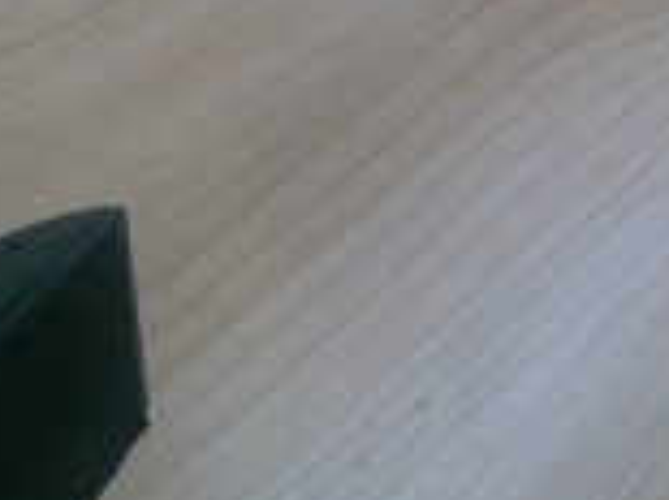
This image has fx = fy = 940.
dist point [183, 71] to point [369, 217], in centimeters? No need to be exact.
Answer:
7 centimeters
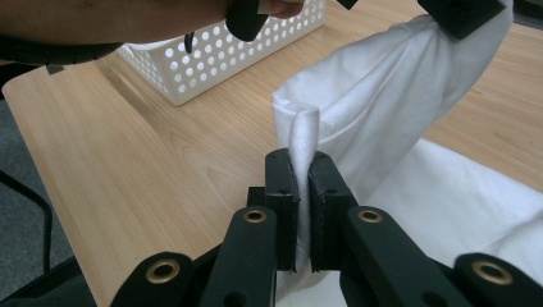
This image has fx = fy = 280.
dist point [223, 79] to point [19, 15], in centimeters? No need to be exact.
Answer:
25 centimeters
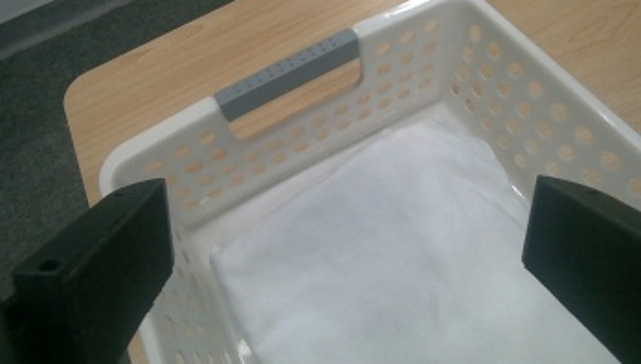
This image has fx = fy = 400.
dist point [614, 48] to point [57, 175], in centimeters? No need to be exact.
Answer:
114 centimeters
